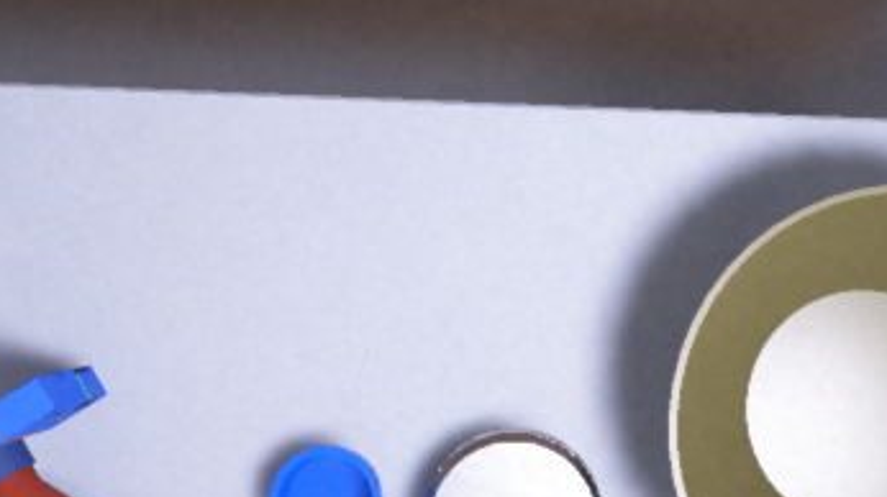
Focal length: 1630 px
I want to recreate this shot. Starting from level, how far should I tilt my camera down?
86 deg
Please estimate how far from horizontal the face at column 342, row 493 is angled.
0 deg
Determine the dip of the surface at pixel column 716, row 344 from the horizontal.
67 deg
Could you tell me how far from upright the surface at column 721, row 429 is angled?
27 deg
